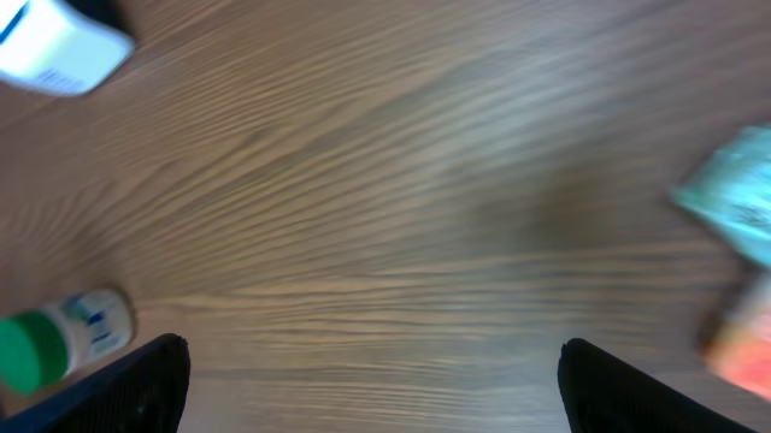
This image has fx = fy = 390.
In the camera's view, which direction should the gripper travel to get farther from the white scanner located at (65, 40), right or left?
Right.

Which half of the picture would contain the green lid located at (33, 347), left or right, after a flip that keeps the top and bottom edges where they are?
Right.

Would the NumPy slice img[:, img.shape[1] // 2:] include the green lid located at (33, 347)?
No.

To approach the white scanner located at (65, 40) from its side facing toward the gripper, should you come in from the right or left, in the camera's view?
Right.

